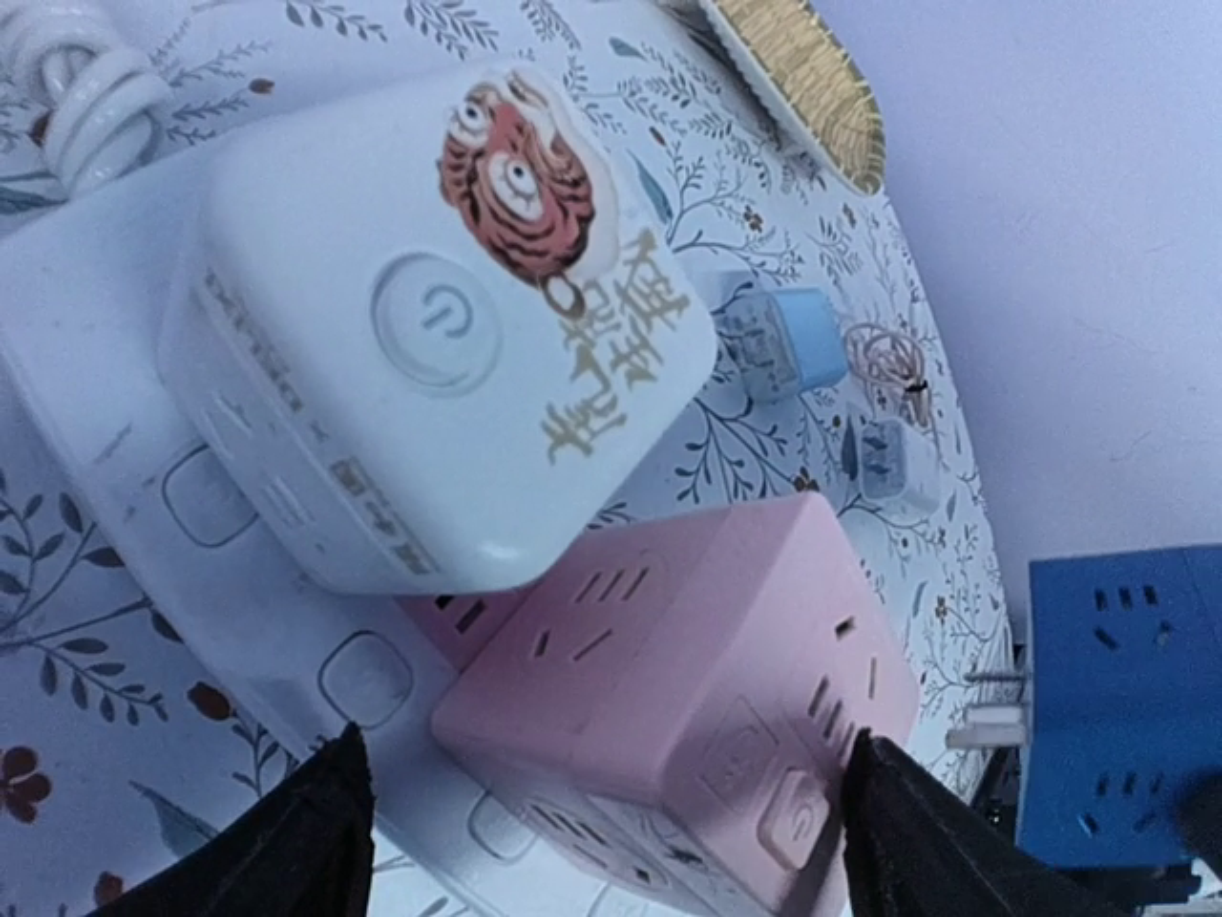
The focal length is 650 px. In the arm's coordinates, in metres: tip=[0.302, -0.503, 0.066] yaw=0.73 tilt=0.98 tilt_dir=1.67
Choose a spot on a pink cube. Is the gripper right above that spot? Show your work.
Pink cube: at (688, 667)
Spot straight below the gripper: (607, 779)
Gap right in the picture ≈ -0.002 m
Gap up in the picture ≈ 0.018 m
Picture right, in the arm's axes = (cos(yaw), sin(yaw)) = (cos(0.73), sin(0.73)) = (0.745, 0.667)
Picture up, in the arm's axes = (-sin(yaw), cos(yaw)) = (-0.667, 0.745)
Move = gap right × picture right + gap up × picture up = -0.002 × (0.745, 0.667) + 0.018 × (-0.667, 0.745) = (-0.013, 0.012) m
New position = tip + move = (0.302, -0.503) + (-0.013, 0.012) = (0.289, -0.491) m
Distance to move = √((-0.013)² + 0.012²) = 0.018 m
Lined up (within 0.02 m)? 0.018 < 0.02, so yes
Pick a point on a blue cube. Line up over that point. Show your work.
Blue cube: at (1125, 688)
Spot straight below the gripper: (607, 779)
Gap right in the picture ≈ 0.078 m
Gap up in the picture ≈ 0.004 m
Picture right, in the arm's axes = (cos(yaw), sin(yaw)) = (cos(0.73), sin(0.73)) = (0.745, 0.667)
Picture up, in the arm's axes = (-sin(yaw), cos(yaw)) = (-0.667, 0.745)
Move = gap right × picture right + gap up × picture up = 0.078 × (0.745, 0.667) + 0.004 × (-0.667, 0.745) = (0.055, 0.055) m
New position = tip + move = (0.302, -0.503) + (0.055, 0.055) = (0.357, -0.448) m
Distance to move = √(0.055² + 0.055²) = 0.078 m
Lined up to begin with (within 0.02 m)? 0.078 ≥ 0.02, so no
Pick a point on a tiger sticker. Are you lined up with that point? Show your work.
Tiger sticker: at (516, 186)
Spot straight below the gripper: (607, 779)
Gap right in the picture ≈ -0.037 m
Gap up in the picture ≈ 0.072 m
Picture right, in the arm's axes = (cos(yaw), sin(yaw)) = (cos(0.73), sin(0.73)) = (0.745, 0.667)
Picture up, in the arm's axes = (-sin(yaw), cos(yaw)) = (-0.667, 0.745)
Move = gap right × picture right + gap up × picture up = -0.037 × (0.745, 0.667) + 0.072 × (-0.667, 0.745) = (-0.076, 0.029) m
New position = tip + move = (0.302, -0.503) + (-0.076, 0.029) = (0.226, -0.474) m
Distance to move = √((-0.076)² + 0.029²) = 0.081 m
Lined up (within 0.02 m)? 0.081 ≥ 0.02, so no
